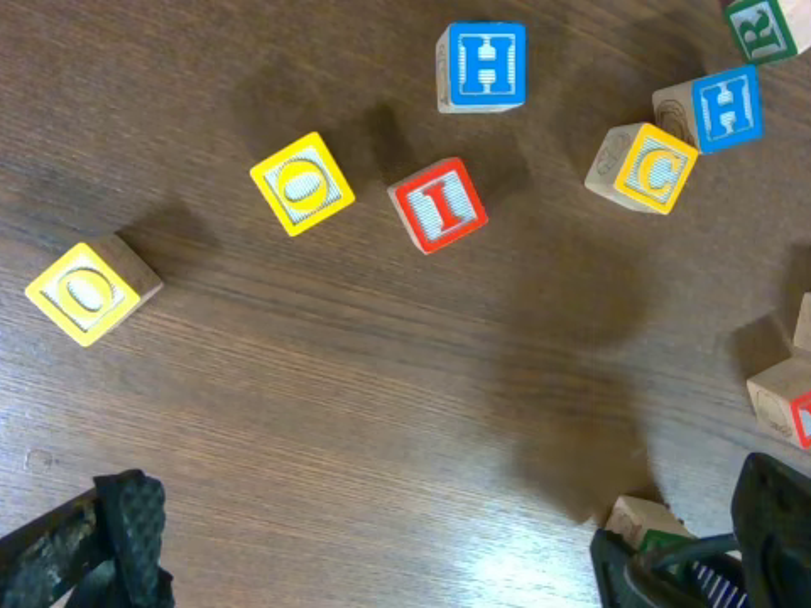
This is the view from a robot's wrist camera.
- Taking the gripper as zero, is the wooden cube at pixel (98, 281)'s sideways error toward the camera's right or left?
A: left
B: right
- A
- If a pointer moved straight across the picture from right to left, would it pass the wooden cube at pixel (98, 281) before the blue-lettered cube at pixel (482, 51)?
A: no
B: yes
- A
- If the robot must leave behind whichever item appears nearer the top of the photo, which of the blue-lettered cube at pixel (482, 51) or the adjacent red-lettered cube at pixel (436, 200) does it take?
A: the blue-lettered cube
B: the adjacent red-lettered cube
- B
- Which side of the photo, top or bottom, should a crop start from so that the adjacent red-lettered cube at pixel (436, 200) disappears before the blue-lettered cube at pixel (482, 51)?
A: top
B: bottom
- B
